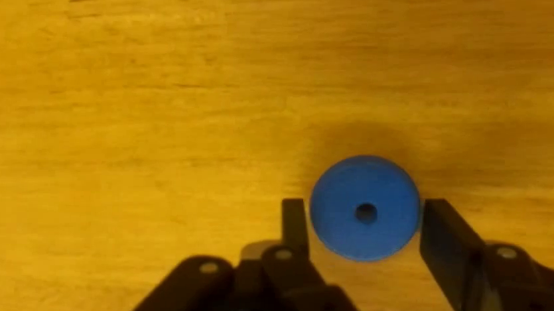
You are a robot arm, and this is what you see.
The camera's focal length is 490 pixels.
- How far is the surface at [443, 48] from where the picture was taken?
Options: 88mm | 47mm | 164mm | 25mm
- 164mm
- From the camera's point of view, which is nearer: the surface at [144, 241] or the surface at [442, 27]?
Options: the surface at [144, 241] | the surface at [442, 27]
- the surface at [442, 27]
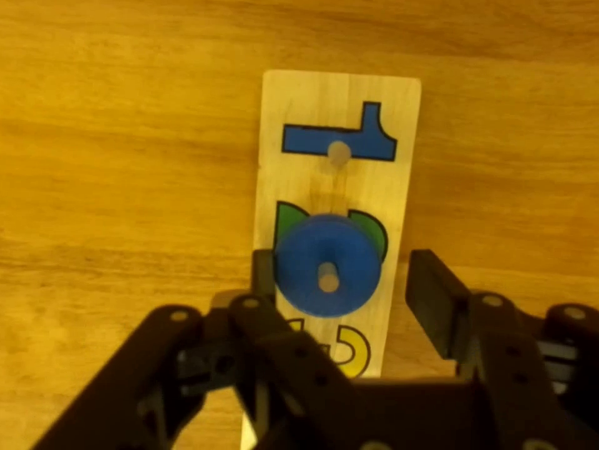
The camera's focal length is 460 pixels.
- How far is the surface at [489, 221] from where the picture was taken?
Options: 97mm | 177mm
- 177mm
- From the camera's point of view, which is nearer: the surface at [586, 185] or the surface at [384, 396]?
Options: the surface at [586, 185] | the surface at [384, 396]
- the surface at [384, 396]
